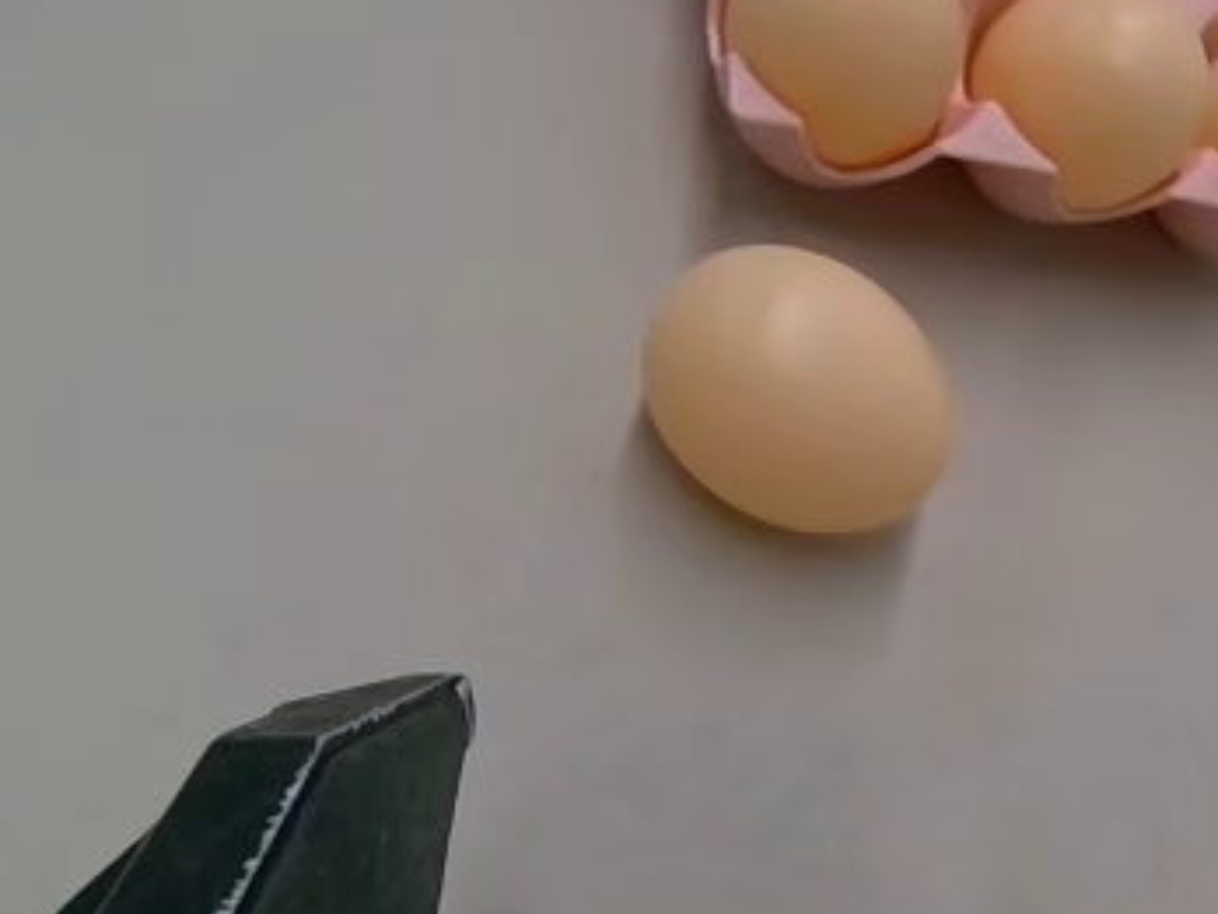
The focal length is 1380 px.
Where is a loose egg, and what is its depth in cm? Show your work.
Position in the image: (799, 386)
Edges: (666, 291), (926, 493)
Apparent size = √((926 − 666)² + (493 − 291)²) = 329 px
Physical size ≈ 4.7 cm
Distance = focal length × physical size / apparent size = 1380 × 4.7 / 329 = 19.7 cm
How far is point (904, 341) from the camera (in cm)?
19.9
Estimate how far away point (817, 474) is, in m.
0.19
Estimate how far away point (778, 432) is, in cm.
18.9
